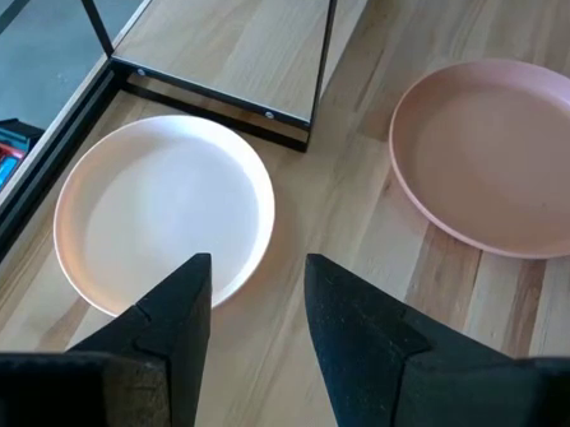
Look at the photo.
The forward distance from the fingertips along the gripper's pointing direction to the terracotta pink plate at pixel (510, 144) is 26.1 cm.
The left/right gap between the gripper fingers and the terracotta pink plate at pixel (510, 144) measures 24.0 cm to the right.
